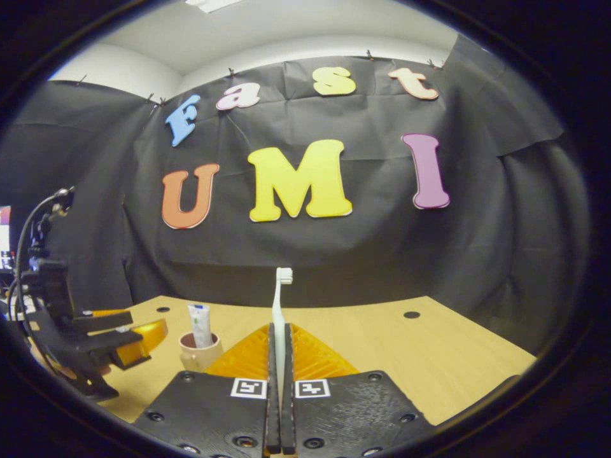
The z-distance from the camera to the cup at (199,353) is 246 mm.
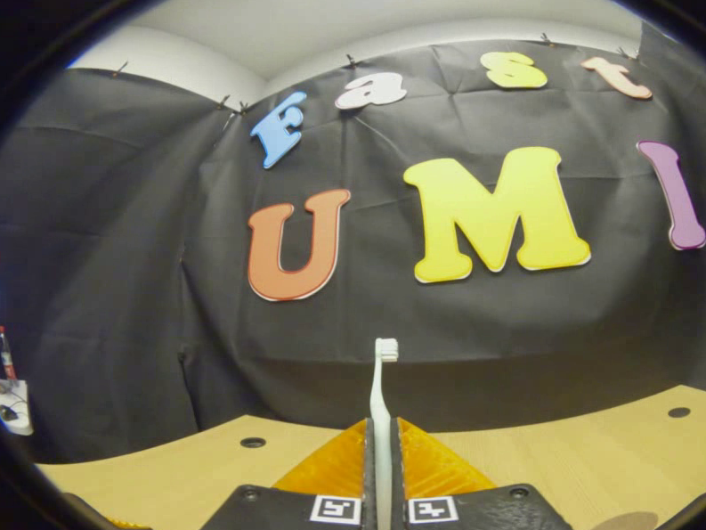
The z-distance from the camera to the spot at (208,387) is 748 mm.
